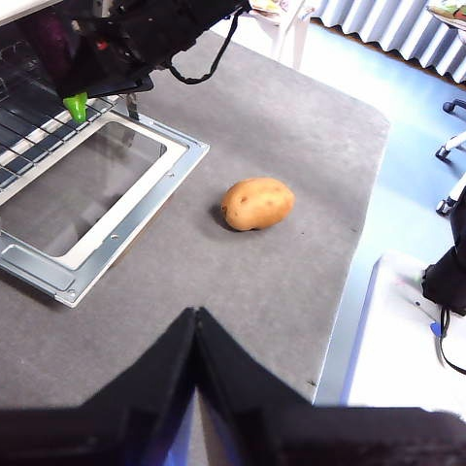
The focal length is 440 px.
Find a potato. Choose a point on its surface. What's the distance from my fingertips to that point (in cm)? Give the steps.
Where the fingertips would meet: at (198, 339), depth ≈ 12.3 cm
Potato: at (257, 203), depth ≈ 51.7 cm
Ahead = object depth - fingertip depth = 51.7 - 12.3 = 39.4 cm
Right of the fingertips ≈ 7.3 cm
Down from the fingertips ≈ -6.5 cm
Distance = √(ahead² + right² + down²) = √(39.4² + 7.3² + (-6.5)²) = 40.6 cm
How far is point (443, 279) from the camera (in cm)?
51.8
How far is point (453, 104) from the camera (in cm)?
271.3
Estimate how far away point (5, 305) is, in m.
0.417
